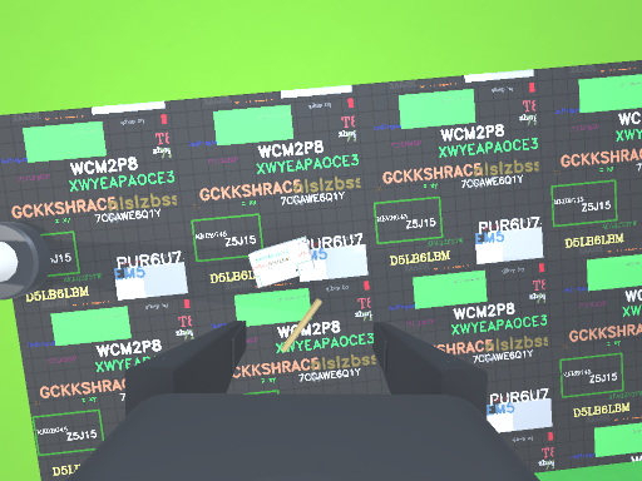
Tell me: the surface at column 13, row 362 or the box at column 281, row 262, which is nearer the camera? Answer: Of the box at column 281, row 262 and the surface at column 13, row 362, the one nearer the lens is the box at column 281, row 262.
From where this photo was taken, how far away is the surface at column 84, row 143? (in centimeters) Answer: From the look of it, the surface at column 84, row 143 is 36.6cm from the camera.
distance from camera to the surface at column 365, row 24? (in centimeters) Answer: The scene depth at the surface at column 365, row 24 is 110.0cm.
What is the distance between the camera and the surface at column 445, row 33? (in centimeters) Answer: Seen from the camera, the surface at column 445, row 33 lies at a depth of 111.0cm.
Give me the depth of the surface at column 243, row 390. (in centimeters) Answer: The surface at column 243, row 390 is at a depth of 38.9cm.
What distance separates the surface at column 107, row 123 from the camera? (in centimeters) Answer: The estimated depth of the surface at column 107, row 123 from the camera is 36.5cm.
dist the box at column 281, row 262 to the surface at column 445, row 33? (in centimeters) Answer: The distance from the box at column 281, row 262 to the surface at column 445, row 33 is 119.1cm.
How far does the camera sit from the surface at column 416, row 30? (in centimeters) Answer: Measured from the camera, the surface at column 416, row 30 is 110.7cm away.
